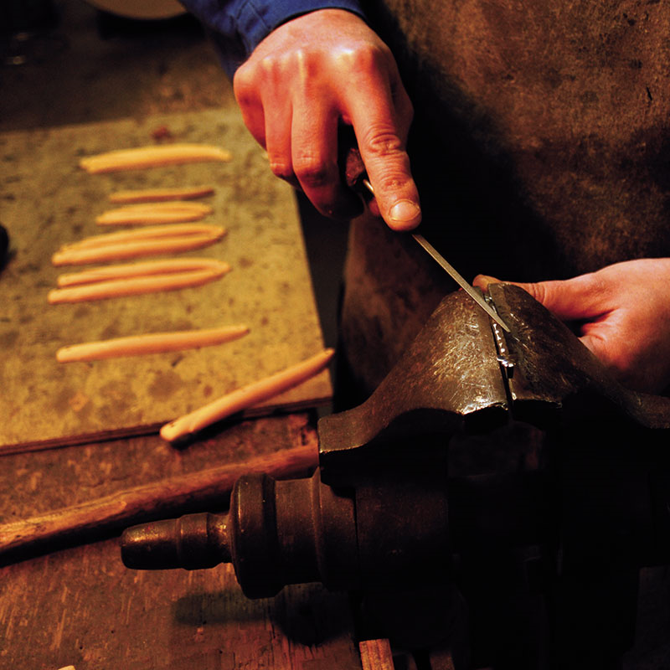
(1) What is the depth value of the cream bone handle blank at x=148, y=343? Tell me briefly.
Solution: I'd say 0.579 meters.
(2) How far off is pixel x=207, y=428 from the cream bone handle blank at x=148, y=343? Tell me briefly.
Solution: Somewhere around 0.085 meters.
(3) What's the distance from my viewpoint to the slender metal rod? Tell me briefly.
Solution: I'd estimate 0.417 meters.
(4) Taking depth into account, what's the distance between pixel x=115, y=253 and the slender metal rod at x=451, y=271? Tell me briefly.
Solution: About 0.325 meters, straight-line.
(5) How do pixel x=207, y=428 and pixel x=613, y=103 compare, which is closer to the camera? Tell me briefly.
Solution: The closer one is pixel x=613, y=103.
(6) I need to know which is nearer the camera, pixel x=517, y=502 or pixel x=115, y=253. Tell me briefly.
Solution: It's pixel x=517, y=502.
(7) Determine the distance from pixel x=613, y=103 to pixel x=517, y=502. Tell me briefly.
Solution: Approximately 0.202 meters.
